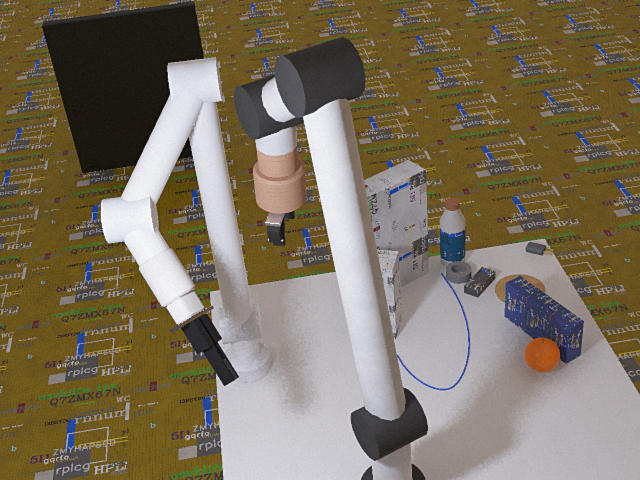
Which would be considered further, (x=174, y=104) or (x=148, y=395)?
(x=148, y=395)

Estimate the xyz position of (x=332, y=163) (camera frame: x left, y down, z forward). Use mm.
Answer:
(-16, -100, 1200)

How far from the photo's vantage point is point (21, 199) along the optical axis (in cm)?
365.3

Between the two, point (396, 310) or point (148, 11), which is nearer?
point (396, 310)

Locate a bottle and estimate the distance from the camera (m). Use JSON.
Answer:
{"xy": [452, 233], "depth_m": 1.936}

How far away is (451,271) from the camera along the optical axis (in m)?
1.95

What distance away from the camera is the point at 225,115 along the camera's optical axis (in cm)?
409.2

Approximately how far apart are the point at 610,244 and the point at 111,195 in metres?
1.88

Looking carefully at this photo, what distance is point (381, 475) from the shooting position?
4.711 ft

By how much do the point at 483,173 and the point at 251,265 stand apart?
0.98 m

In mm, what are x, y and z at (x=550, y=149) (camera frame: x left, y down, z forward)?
(-901, -354, 3604)

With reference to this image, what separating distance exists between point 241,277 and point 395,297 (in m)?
0.32

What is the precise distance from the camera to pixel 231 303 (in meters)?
1.66

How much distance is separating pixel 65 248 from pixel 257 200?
6.798ft

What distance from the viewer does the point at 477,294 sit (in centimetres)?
189.4

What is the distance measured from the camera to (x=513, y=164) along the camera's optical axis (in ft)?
11.60

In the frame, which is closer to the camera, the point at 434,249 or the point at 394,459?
the point at 394,459

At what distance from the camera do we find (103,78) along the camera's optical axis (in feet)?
11.68

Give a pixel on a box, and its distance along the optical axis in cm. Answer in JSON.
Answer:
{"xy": [479, 282], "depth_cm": 190.6}
